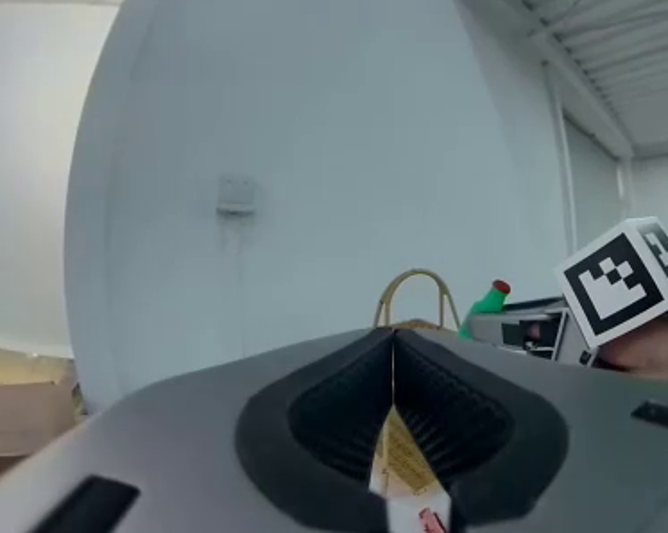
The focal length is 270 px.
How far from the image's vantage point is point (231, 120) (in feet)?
1.897

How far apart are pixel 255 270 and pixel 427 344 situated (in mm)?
593

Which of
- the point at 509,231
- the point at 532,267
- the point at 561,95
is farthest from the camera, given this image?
the point at 561,95

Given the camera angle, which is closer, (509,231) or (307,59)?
(307,59)

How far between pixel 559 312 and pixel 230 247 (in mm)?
615

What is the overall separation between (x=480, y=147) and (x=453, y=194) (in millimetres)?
297

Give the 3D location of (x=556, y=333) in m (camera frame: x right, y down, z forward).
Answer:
(0.165, 0.062, 0.169)

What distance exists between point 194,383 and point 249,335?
615 millimetres

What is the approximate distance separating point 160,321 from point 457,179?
99.9cm

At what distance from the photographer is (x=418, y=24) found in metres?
0.753

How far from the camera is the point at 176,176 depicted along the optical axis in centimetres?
55.4

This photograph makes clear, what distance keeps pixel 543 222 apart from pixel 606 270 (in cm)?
151.6

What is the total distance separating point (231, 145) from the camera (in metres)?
0.589

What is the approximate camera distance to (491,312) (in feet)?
0.843

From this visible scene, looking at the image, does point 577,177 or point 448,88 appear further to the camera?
point 577,177

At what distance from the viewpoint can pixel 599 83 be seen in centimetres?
148.2

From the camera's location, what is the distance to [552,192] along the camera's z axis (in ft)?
4.221

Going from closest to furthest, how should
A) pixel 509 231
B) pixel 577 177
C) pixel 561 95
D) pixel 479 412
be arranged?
pixel 479 412, pixel 509 231, pixel 561 95, pixel 577 177

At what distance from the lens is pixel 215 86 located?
21.57 inches

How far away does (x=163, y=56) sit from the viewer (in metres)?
0.484

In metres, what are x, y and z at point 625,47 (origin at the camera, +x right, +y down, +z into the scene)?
(2.398, -1.701, 0.919)

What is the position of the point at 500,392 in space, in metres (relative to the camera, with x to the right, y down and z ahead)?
(0.043, 0.037, 0.066)
